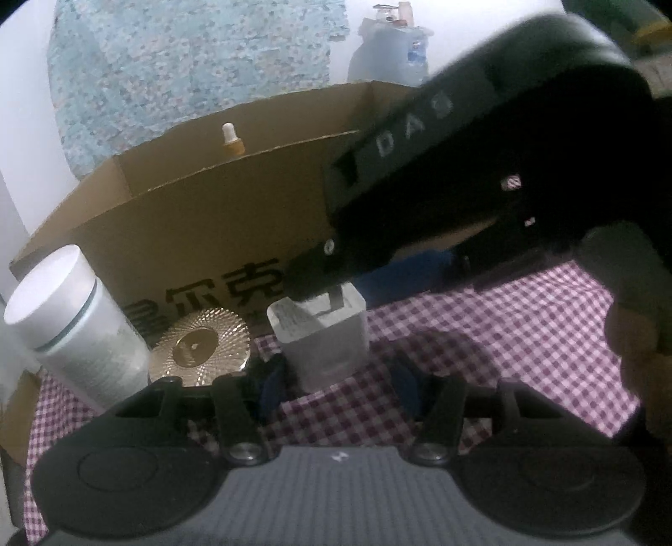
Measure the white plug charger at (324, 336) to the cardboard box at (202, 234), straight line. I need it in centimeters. 7.8cm or so.
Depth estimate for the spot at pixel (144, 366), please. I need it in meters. Roughly 0.137m.
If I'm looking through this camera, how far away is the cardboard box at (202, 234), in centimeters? The cardboard box at (202, 234) sits about 14.4cm away.
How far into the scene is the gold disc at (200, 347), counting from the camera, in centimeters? Around 14.2cm.
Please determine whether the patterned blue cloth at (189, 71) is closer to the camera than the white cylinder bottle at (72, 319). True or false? False
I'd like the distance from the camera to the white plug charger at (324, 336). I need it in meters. Looks like 0.142m.
